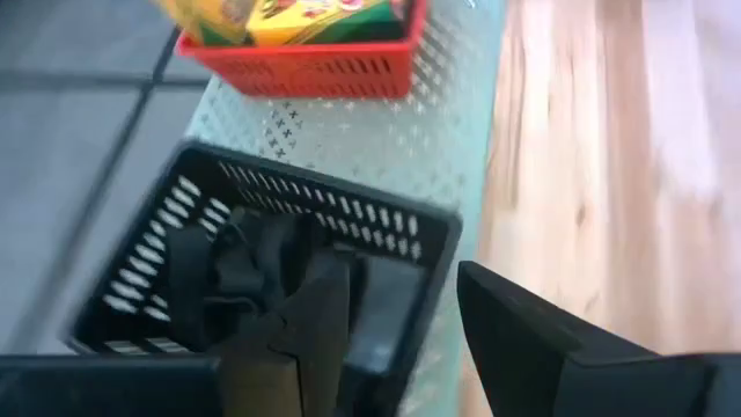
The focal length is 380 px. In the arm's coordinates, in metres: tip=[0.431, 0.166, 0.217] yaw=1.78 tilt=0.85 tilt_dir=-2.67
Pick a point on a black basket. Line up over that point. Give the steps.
Black basket: at (217, 178)
Spot straight below the gripper: (444, 325)
Offset right in the image ≈ -0.131 m
Offset up in the image ≈ 0.091 m
Image right, in the arm's axes = (cos(yaw), sin(yaw)) = (cos(1.78), sin(1.78)) = (-0.208, 0.978)
Image up, in the arm's axes = (-sin(yaw), cos(yaw)) = (-0.978, -0.208)
Move = offset right * image right + offset up * image up = -0.131 * (-0.208, 0.978) + 0.091 * (-0.978, -0.208) = (-0.062, -0.147) m
Target = tip + move = (0.431, 0.166) + (-0.062, -0.147) = (0.369, 0.019) m
Distance to move = sqrt((-0.062)^2 + (-0.147)^2) = 0.160 m
Lined up before the move (within 0.02 m)? 0.160 >= 0.02, so no
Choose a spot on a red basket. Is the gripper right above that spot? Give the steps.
Red basket: at (340, 70)
Spot straight below the gripper: (444, 325)
Offset right in the image ≈ -0.043 m
Offset up in the image ≈ 0.140 m
Image right, in the arm's axes = (cos(yaw), sin(yaw)) = (cos(1.78), sin(1.78)) = (-0.208, 0.978)
Image up, in the arm's axes = (-sin(yaw), cos(yaw)) = (-0.978, -0.208)
Move = offset right * image right + offset up * image up = -0.043 * (-0.208, 0.978) + 0.140 * (-0.978, -0.208) = (-0.128, -0.071) m
Target = tip + move = (0.431, 0.166) + (-0.128, -0.071) = (0.303, 0.095) m
Distance to move = sqrt((-0.128)^2 + (-0.071)^2) = 0.146 m
Lined up (within 0.02 m)? 0.146 >= 0.02, so no
